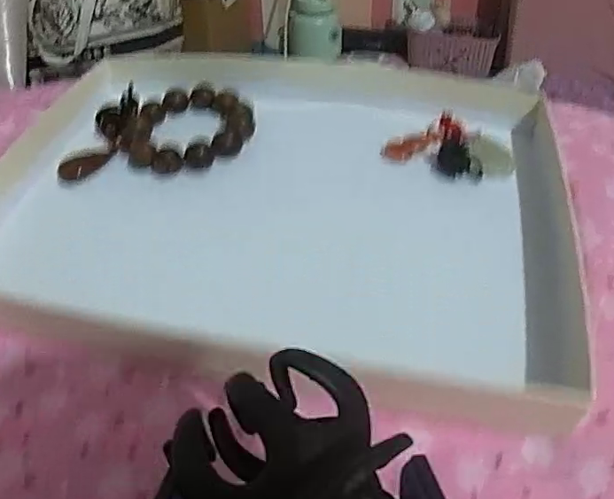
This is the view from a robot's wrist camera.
What distance is the spot at pixel (17,424) from the camera at?
Answer: 21.0 centimeters
dist the spot at pixel (17,424) to the spot at pixel (527,191)?
Answer: 30.2 centimeters
Depth estimate for the spot at pixel (27,122), please.
Answer: 39.2 centimeters
Need to know if the spot at pixel (555,341) is further from the camera than the spot at pixel (527,191). Answer yes or no.
Answer: No
If you stretched a string from the spot at pixel (435,118) straight to the spot at pixel (555,341), how long would it be?
Answer: 19.8 centimeters
